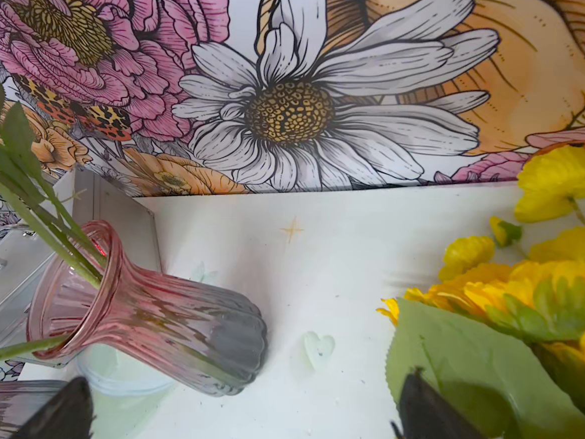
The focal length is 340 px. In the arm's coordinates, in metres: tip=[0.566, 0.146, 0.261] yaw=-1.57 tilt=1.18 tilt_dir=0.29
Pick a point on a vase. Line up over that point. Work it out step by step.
Vase: at (190, 329)
Spot straight below the gripper: (429, 437)
Error right in the picture ≈ -0.155 m
Error up in the picture ≈ 0.073 m
Picture right, in the arm's axes = (cos(yaw), sin(yaw)) = (cos(-1.57), sin(-1.57)) = (0.001, -1.000)
Picture up, in the arm's axes = (-sin(yaw), cos(yaw)) = (1.000, 0.001)
Move = error right · picture right + error up · picture up = -0.155 · (0.001, -1.000) + 0.073 · (1.000, 0.001) = (0.073, 0.155) m
New position = tip + move = (0.566, 0.146) + (0.073, 0.155) = (0.639, 0.301) m
Distance to move = √(0.073² + 0.155²) = 0.171 m
Lined up to begin with (within 0.02 m)? 0.171 ≥ 0.02, so no
